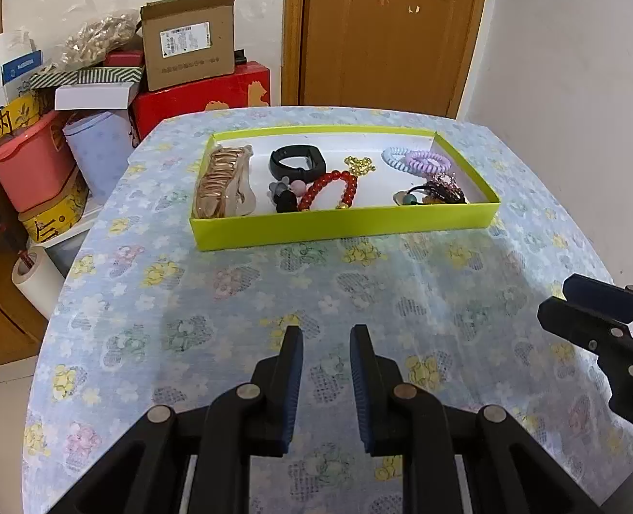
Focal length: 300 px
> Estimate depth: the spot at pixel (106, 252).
22.0cm
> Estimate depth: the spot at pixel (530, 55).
80.7cm
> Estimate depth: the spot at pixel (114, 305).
18.6cm
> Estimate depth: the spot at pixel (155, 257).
22.0cm
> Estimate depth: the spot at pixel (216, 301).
19.7cm
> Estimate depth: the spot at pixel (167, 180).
29.4cm
